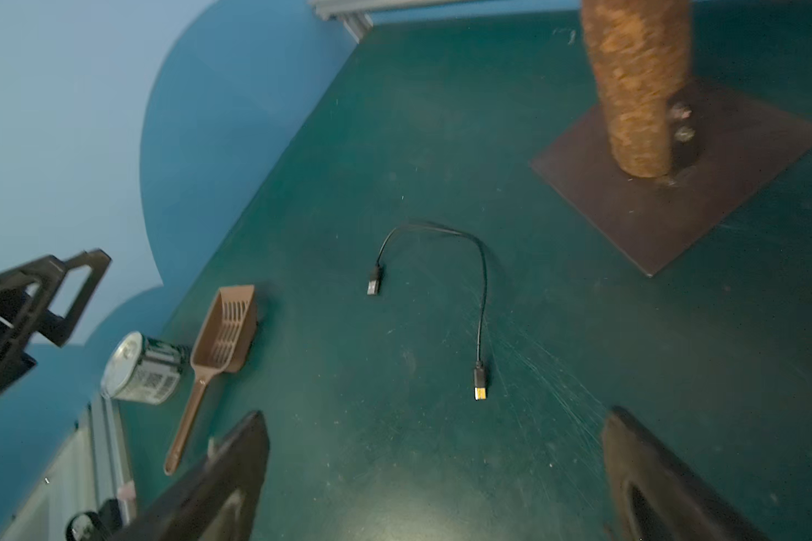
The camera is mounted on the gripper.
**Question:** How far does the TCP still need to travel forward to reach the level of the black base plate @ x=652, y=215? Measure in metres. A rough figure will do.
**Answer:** around 0.19 metres

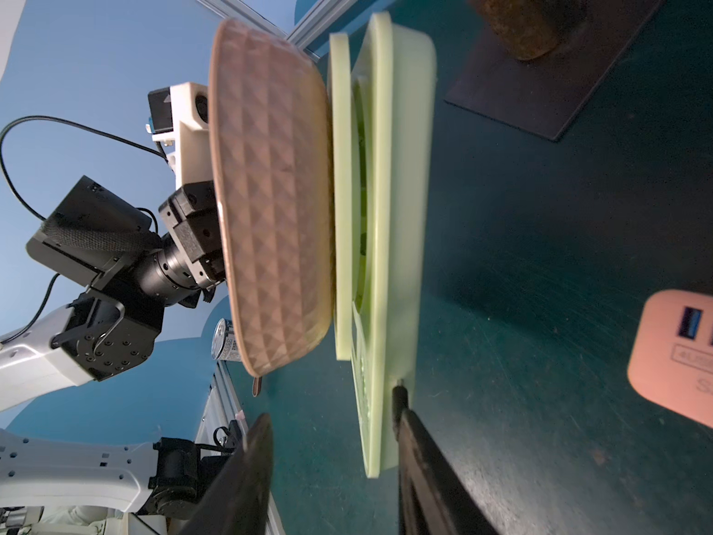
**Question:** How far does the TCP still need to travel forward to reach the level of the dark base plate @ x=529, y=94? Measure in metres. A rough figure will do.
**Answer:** around 0.22 metres

